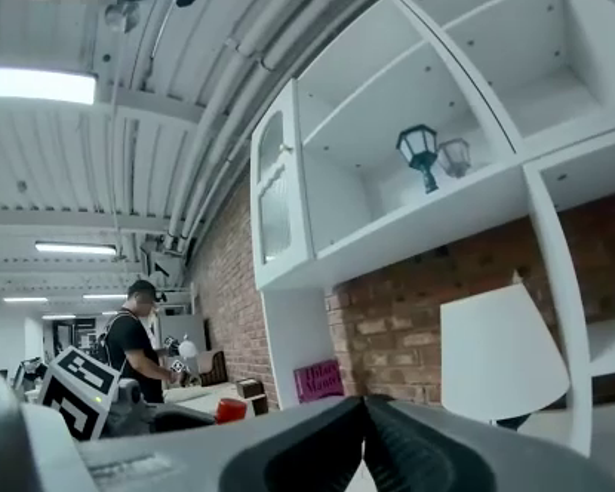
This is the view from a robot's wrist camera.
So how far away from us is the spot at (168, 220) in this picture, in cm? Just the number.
325.4
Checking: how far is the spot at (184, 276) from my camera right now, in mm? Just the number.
4252
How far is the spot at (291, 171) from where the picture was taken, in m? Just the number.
0.587
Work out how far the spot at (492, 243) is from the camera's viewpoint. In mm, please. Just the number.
433
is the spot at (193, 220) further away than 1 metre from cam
Yep.
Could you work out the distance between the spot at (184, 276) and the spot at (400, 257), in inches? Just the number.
180.0
